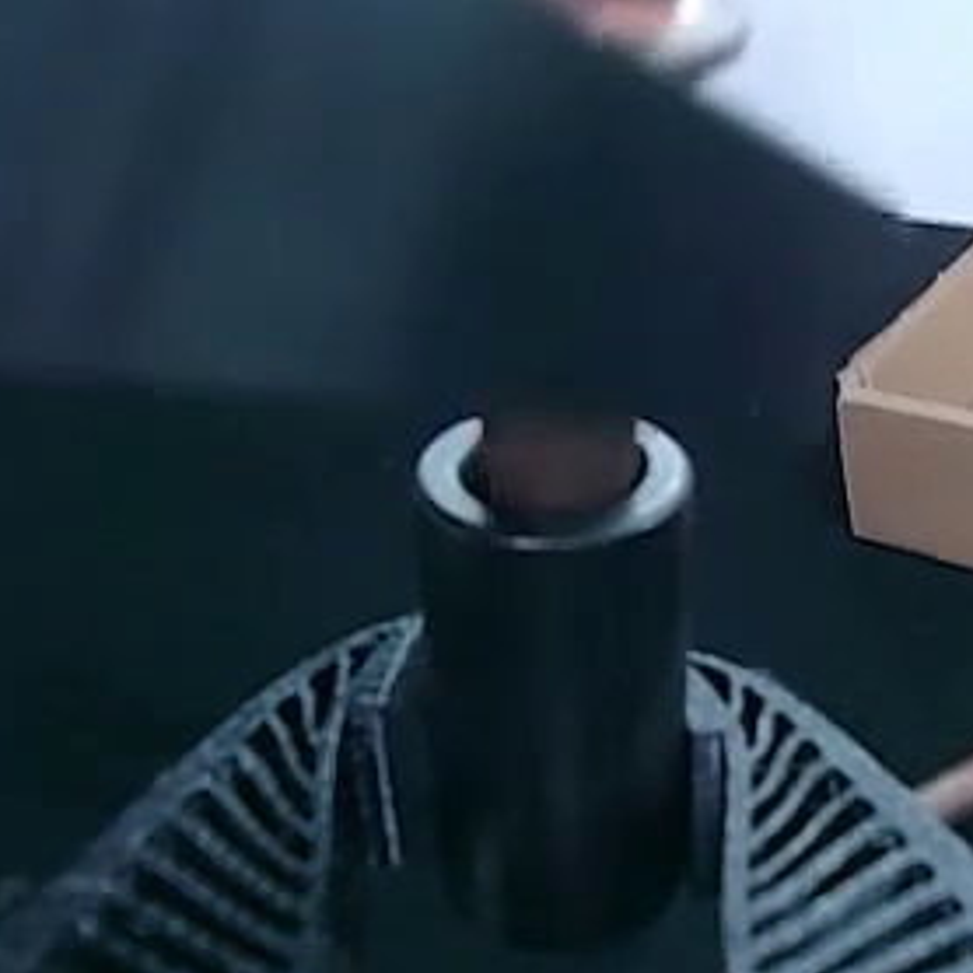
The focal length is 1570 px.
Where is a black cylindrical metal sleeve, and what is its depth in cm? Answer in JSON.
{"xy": [551, 670], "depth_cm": 11.0}
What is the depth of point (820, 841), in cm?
10.4
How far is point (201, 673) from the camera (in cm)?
37.5
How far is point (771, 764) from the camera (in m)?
0.11
